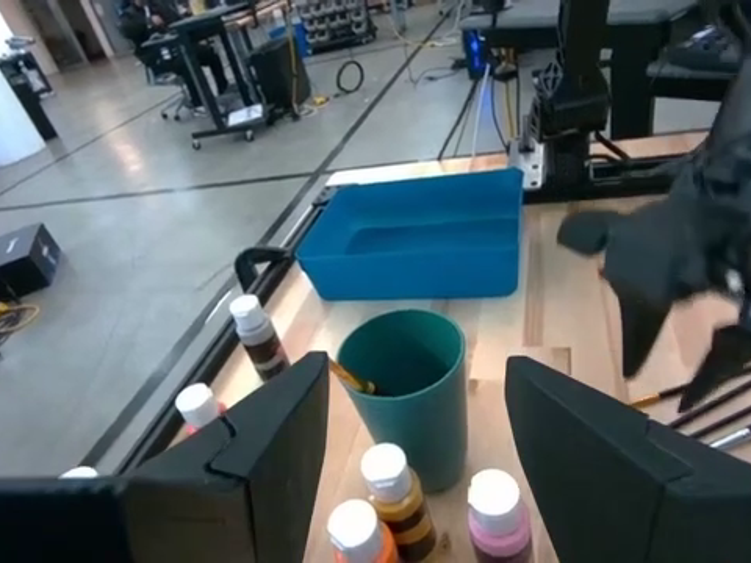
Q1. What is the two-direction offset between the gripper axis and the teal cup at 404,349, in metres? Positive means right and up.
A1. [0.013, -0.116]

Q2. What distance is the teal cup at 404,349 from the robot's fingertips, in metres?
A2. 0.267

